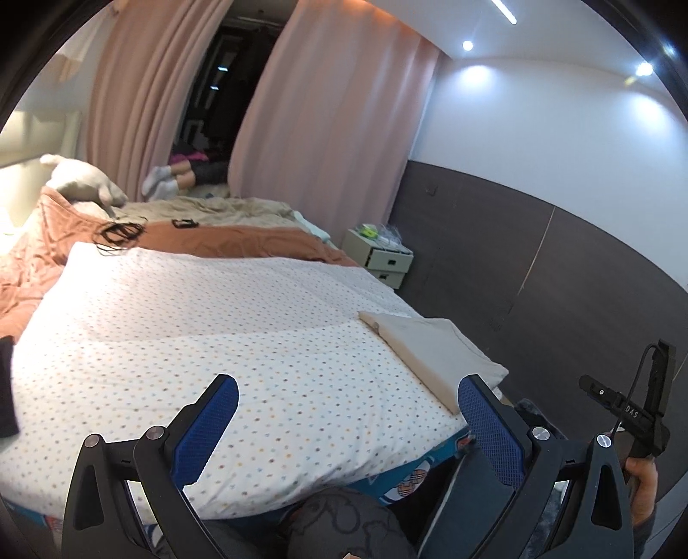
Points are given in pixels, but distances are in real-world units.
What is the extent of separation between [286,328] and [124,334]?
446 mm

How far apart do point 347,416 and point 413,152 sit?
234.4cm

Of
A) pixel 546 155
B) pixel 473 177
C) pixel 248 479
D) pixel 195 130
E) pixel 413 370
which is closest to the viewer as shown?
pixel 248 479

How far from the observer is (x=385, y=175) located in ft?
6.726

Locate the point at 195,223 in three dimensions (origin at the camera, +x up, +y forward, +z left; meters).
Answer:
(0.328, 0.997, 0.654)

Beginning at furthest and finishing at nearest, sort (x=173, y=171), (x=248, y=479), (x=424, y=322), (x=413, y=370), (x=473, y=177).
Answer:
(x=473, y=177)
(x=173, y=171)
(x=424, y=322)
(x=413, y=370)
(x=248, y=479)

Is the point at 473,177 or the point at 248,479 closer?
the point at 248,479

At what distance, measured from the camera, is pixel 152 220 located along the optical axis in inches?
37.94

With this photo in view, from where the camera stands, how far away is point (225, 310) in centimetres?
70.1

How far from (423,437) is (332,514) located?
29.1 centimetres

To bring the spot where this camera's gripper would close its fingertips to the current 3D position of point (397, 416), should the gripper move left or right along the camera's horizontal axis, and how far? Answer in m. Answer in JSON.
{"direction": "right", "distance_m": 0.116}

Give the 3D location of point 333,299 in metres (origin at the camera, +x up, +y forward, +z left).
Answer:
(-0.002, 0.948, 0.041)

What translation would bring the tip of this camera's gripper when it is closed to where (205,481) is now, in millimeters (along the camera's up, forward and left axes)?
(-243, 159, 210)

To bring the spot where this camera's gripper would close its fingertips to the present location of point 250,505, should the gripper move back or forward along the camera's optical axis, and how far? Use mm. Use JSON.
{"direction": "forward", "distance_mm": 161}

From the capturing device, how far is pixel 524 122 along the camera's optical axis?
118.1 centimetres

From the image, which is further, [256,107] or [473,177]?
[473,177]

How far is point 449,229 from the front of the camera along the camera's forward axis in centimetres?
180.8

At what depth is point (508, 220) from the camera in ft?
4.573

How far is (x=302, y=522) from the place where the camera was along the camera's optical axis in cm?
26.3

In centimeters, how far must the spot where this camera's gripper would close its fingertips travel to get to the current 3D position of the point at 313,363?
49.6

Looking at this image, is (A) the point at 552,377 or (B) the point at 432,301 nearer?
(A) the point at 552,377

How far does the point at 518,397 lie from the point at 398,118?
2278 mm

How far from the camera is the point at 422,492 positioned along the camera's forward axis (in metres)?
0.658

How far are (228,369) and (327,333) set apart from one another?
1.033ft

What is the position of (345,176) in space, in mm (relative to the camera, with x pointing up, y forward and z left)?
(929, 1858, -11)

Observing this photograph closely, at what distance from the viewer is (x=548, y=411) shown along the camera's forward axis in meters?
1.089

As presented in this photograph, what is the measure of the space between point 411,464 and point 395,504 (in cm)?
30.4
